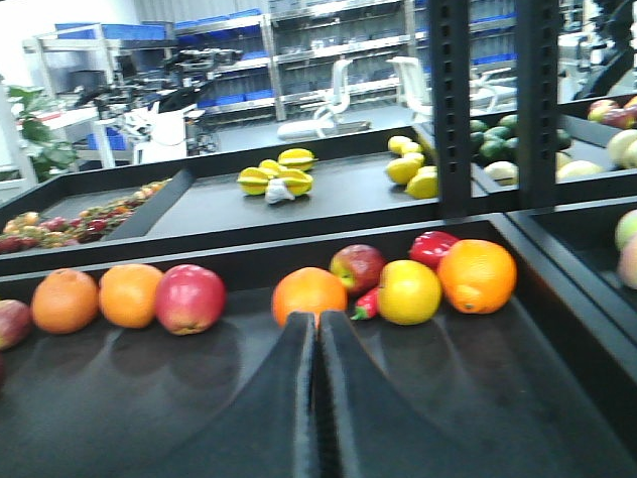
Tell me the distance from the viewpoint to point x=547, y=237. approximately 26.5 in
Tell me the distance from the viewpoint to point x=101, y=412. approximately 22.8 in
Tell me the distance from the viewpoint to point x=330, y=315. approximately 4.4 in
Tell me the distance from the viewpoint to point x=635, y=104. approximately 52.3 in
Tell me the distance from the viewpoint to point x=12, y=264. approximately 36.7 in
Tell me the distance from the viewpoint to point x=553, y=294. approximately 21.7 in
